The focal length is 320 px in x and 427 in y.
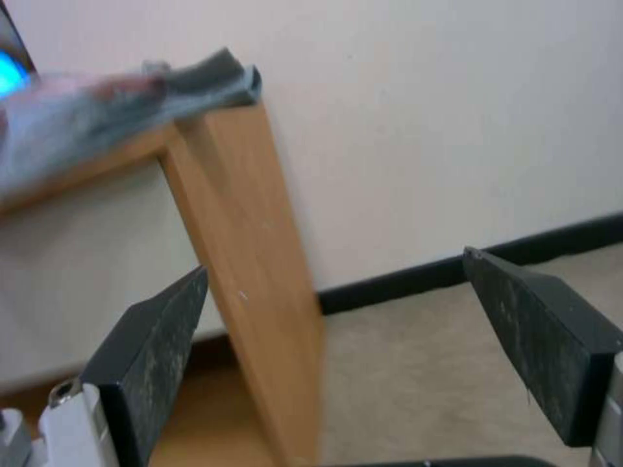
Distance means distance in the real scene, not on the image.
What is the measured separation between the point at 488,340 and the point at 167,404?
2.051 feet

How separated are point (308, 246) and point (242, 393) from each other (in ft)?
0.90

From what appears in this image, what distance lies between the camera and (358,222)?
27.68 inches

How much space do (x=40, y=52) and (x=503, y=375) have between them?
969 mm

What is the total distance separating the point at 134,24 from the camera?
58.5 cm

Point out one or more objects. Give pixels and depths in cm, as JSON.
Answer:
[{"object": "garbage bag", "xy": [97, 103], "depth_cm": 28.0}]

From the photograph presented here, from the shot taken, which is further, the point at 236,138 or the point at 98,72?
the point at 98,72

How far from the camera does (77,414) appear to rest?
2.70 inches

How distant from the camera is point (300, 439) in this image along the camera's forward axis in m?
0.46

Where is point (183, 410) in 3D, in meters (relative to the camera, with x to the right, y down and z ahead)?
(-0.241, 0.245, 0.589)

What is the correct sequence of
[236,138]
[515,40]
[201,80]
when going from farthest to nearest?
[515,40], [236,138], [201,80]

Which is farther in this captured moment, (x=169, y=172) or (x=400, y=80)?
(x=400, y=80)

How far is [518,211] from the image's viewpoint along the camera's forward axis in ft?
2.22

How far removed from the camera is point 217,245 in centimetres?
33.6

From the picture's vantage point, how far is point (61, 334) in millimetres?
377

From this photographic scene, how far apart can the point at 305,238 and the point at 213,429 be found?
338mm

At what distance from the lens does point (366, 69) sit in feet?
1.94

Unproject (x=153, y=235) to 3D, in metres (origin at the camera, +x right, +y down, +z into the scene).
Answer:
(-0.160, -0.001, 0.319)
